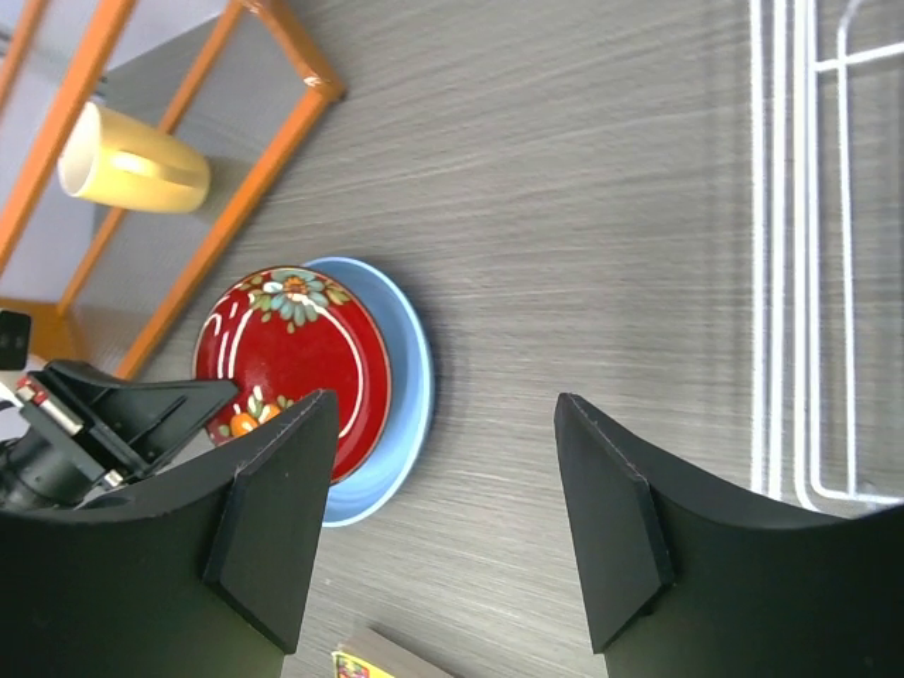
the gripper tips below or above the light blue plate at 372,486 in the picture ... above
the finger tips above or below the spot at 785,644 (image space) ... above
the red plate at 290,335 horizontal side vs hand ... left
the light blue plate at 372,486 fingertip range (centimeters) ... 26
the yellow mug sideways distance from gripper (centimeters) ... left by 26
